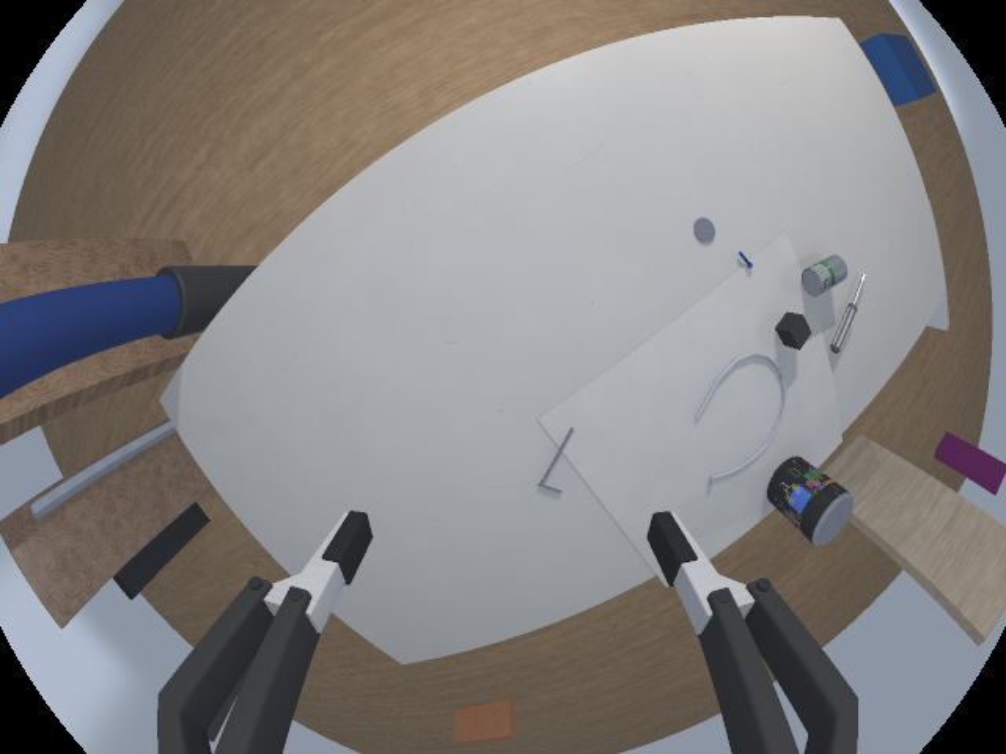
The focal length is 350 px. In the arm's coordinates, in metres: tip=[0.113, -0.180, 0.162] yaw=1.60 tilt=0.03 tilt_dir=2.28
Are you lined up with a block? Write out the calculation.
Block: at (793, 330)
Going straight down, the gripper lands at: (505, 377)
Offset right in the image ≈ 0.300 m
Offset up in the image ≈ 0.058 m
Image right, in the arm's axes = (cos(yaw), sin(yaw)) = (cos(1.60), sin(1.60)) = (-0.029, 1.000)
Image up, in the arm's axes = (-sin(yaw), cos(yaw)) = (-1.000, -0.029)
Move = offset right × image right + offset up × image up = 0.300 × (-0.029, 1.000) + 0.058 × (-1.000, -0.029) = (-0.067, 0.298) m
Target = tip + move = (0.113, -0.180) + (-0.067, 0.298) = (0.046, 0.118) m
Distance to move = √((-0.067)² + 0.298²) = 0.305 m
Lined up (within 0.02 m)? 0.305 ≥ 0.02, so no
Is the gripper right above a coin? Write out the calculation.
Coin: at (704, 230)
Going straight down, the gripper lands at: (505, 377)
Offset right in the image ≈ 0.192 m
Offset up in the image ≈ 0.147 m
Image right, in the arm's axes = (cos(yaw), sin(yaw)) = (cos(1.60), sin(1.60)) = (-0.029, 1.000)
Image up, in the arm's axes = (-sin(yaw), cos(yaw)) = (-1.000, -0.029)
Move = offset right × image right + offset up × image up = 0.192 × (-0.029, 1.000) + 0.147 × (-1.000, -0.029) = (-0.153, 0.188) m
Target = tip + move = (0.113, -0.180) + (-0.153, 0.188) = (-0.040, 0.008) m
Distance to move = √((-0.153)² + 0.188²) = 0.242 m
Lined up (within 0.02 m)? 0.242 ≥ 0.02, so no
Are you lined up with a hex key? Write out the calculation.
Hex key: at (554, 462)
Going straight down, the gripper lands at: (505, 377)
Offset right in the image ≈ 0.048 m
Offset up in the image ≈ -0.084 m
Image right, in the arm's axes = (cos(yaw), sin(yaw)) = (cos(1.60), sin(1.60)) = (-0.029, 1.000)
Image up, in the arm's axes = (-sin(yaw), cos(yaw)) = (-1.000, -0.029)
Move = offset right × image right + offset up × image up = 0.048 × (-0.029, 1.000) + (-0.084) × (-1.000, -0.029) = (0.083, 0.050) m
Target = tip + move = (0.113, -0.180) + (0.083, 0.050) = (0.196, -0.130) m
Distance to move = √(0.083² + 0.050²) = 0.097 m
Lined up (within 0.02 m)? 0.097 ≥ 0.02, so no
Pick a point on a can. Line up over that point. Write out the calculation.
Can: at (810, 500)
Going straight down, the gripper lands at: (505, 377)
Offset right in the image ≈ 0.348 m
Offset up in the image ≈ -0.123 m
Image right, in the arm's axes = (cos(yaw), sin(yaw)) = (cos(1.60), sin(1.60)) = (-0.029, 1.000)
Image up, in the arm's axes = (-sin(yaw), cos(yaw)) = (-1.000, -0.029)
Move = offset right × image right + offset up × image up = 0.348 × (-0.029, 1.000) + (-0.123) × (-1.000, -0.029) = (0.113, 0.352) m
Target = tip + move = (0.113, -0.180) + (0.113, 0.352) = (0.226, 0.172) m
Distance to move = √(0.113² + 0.352²) = 0.370 m
Lined up before moving (within 0.02 m)? 0.370 ≥ 0.02, so no
